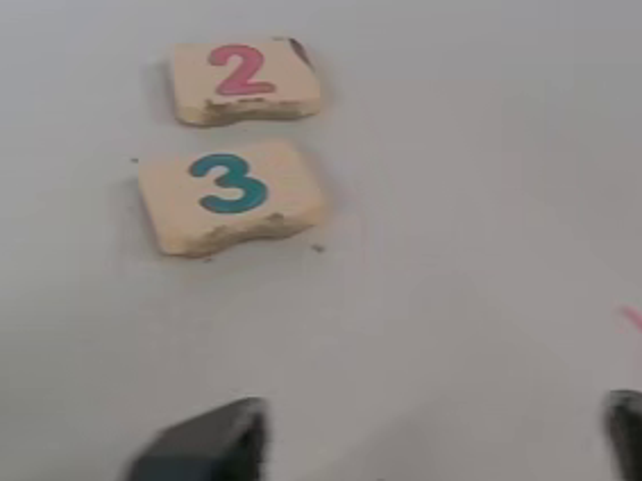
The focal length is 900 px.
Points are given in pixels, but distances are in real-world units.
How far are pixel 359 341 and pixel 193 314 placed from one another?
32 millimetres

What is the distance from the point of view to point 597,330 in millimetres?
176

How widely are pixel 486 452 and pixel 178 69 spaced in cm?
12.5

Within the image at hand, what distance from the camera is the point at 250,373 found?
162 mm

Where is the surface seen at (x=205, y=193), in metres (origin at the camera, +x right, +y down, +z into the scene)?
(-0.024, -0.009, 0.190)

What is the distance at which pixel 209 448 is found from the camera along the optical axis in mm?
79

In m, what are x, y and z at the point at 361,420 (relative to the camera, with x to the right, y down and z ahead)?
(0.007, 0.032, 0.156)

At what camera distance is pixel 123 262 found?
18.1 centimetres

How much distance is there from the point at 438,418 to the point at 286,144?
0.250ft

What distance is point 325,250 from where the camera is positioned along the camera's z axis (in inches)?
7.39

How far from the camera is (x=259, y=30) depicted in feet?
0.812

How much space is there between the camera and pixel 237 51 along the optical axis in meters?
0.233

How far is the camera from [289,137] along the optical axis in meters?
0.215

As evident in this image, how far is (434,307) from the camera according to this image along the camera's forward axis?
178 mm

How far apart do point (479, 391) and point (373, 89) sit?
0.096m

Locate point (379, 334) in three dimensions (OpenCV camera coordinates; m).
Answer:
(0.011, 0.018, 0.172)

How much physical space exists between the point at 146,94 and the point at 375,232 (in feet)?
0.230

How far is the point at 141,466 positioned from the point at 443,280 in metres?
0.116
